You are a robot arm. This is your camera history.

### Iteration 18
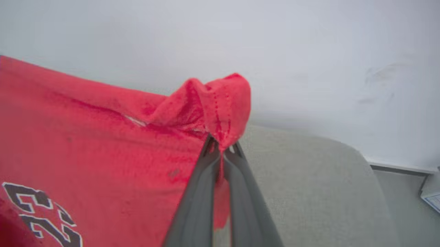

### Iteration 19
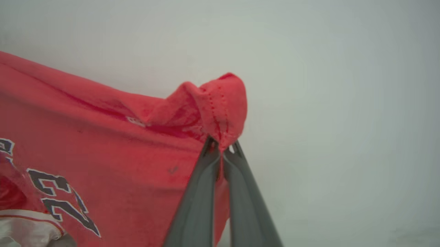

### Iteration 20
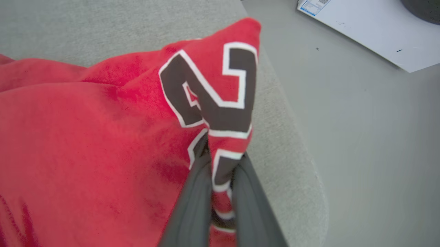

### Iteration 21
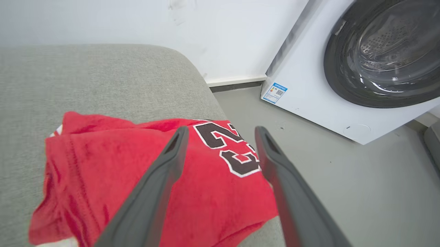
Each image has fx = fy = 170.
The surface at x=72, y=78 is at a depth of 222 mm.
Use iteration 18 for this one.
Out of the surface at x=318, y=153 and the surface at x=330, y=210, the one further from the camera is the surface at x=318, y=153.
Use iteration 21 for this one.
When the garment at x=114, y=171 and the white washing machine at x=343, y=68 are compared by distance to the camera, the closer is the garment.
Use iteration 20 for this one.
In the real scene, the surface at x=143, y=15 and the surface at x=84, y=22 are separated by 55 mm, point to point.
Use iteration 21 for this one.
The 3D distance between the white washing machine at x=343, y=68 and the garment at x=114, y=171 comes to 772 mm.
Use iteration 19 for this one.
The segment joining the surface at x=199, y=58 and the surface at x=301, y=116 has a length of 152 mm.
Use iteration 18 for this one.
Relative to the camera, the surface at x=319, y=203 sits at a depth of 277 mm.
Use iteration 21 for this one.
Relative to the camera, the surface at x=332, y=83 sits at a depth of 679 mm.
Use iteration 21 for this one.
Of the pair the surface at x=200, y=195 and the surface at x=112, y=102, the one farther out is the surface at x=112, y=102.
